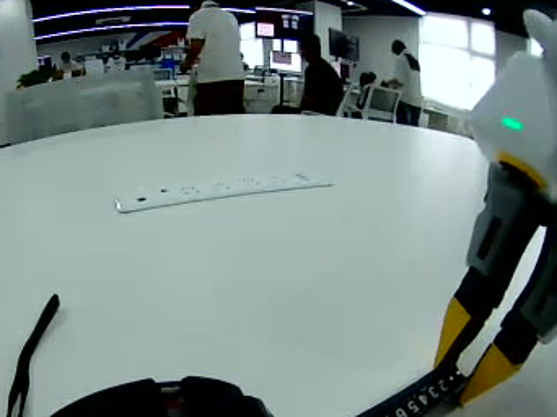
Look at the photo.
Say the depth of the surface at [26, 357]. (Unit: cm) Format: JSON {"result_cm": 14.8}
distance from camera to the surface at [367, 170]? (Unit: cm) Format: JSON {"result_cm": 61.0}
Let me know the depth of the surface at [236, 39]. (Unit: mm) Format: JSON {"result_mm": 2527}
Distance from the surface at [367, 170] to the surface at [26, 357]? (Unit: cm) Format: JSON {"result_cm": 57.9}
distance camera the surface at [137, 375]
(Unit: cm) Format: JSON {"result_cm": 16.3}
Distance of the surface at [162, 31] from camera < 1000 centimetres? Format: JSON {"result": true}
